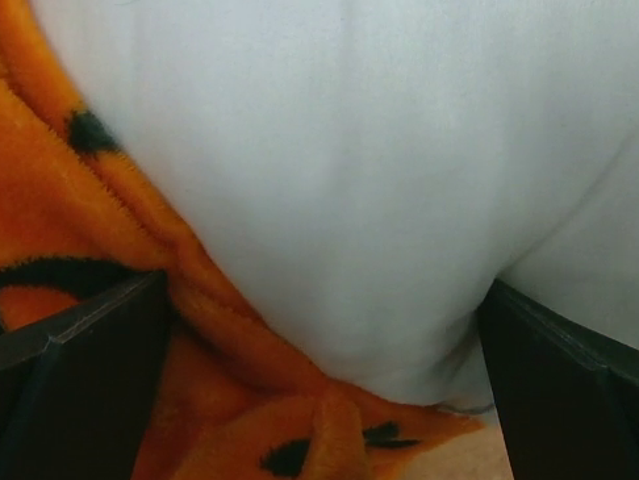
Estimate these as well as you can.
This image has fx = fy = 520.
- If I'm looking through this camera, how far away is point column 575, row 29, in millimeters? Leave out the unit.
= 93
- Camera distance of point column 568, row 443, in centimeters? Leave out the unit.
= 9.2
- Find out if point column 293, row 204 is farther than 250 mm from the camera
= no
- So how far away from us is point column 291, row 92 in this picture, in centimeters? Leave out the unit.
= 9.9
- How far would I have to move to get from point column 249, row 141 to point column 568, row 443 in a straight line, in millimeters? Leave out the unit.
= 82
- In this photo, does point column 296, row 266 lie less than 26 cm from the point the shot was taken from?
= yes
